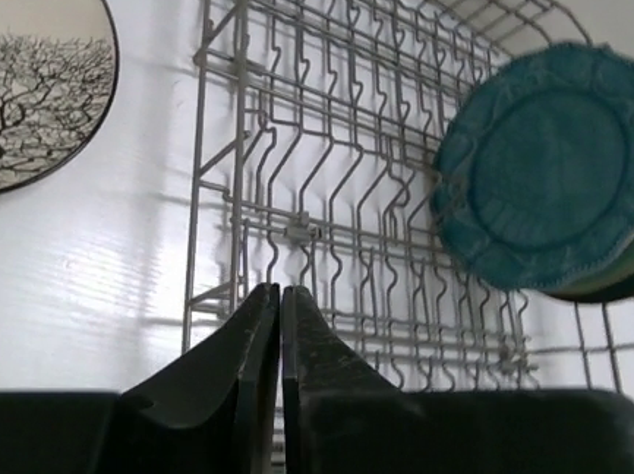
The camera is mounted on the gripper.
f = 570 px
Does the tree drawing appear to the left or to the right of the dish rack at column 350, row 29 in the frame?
Left
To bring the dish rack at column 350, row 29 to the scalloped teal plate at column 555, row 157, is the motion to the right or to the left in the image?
Right
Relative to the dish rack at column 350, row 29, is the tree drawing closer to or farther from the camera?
Closer
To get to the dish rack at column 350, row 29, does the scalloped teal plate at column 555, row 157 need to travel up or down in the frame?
Up
